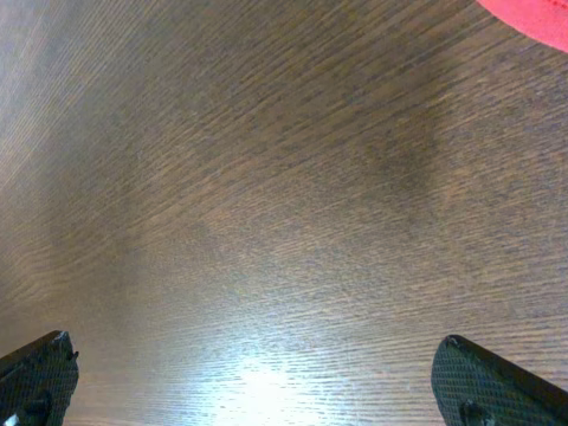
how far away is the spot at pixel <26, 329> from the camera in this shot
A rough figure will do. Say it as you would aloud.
three hundred ninety-eight millimetres
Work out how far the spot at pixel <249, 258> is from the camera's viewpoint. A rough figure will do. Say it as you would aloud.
two hundred two millimetres
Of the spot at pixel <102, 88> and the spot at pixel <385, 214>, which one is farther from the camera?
the spot at pixel <102, 88>
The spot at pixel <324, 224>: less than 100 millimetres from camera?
no
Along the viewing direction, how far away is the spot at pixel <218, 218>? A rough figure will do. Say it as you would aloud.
two hundred six millimetres
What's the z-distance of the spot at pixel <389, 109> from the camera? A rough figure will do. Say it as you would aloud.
one hundred forty-seven millimetres
